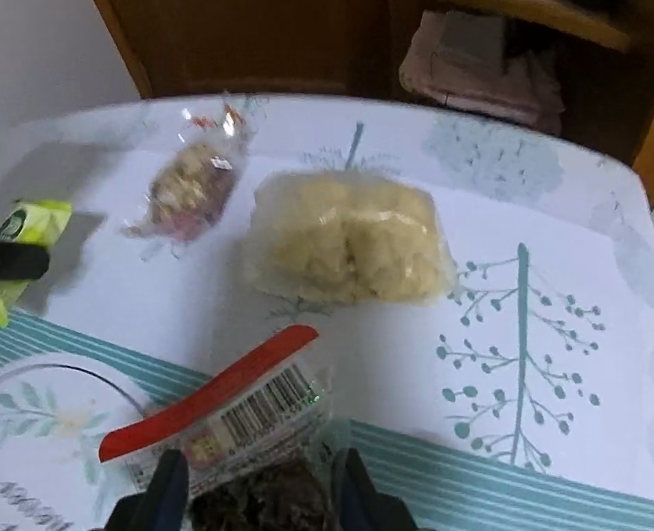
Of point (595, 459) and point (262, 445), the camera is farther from point (595, 459).
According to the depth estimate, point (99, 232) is 22.8 centimeters from the camera.
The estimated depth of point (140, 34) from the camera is 110.0 centimeters.
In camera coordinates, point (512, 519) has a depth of 12.5 centimeters.
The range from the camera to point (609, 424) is 14.2 centimeters.
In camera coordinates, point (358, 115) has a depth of 26.5 centimeters.
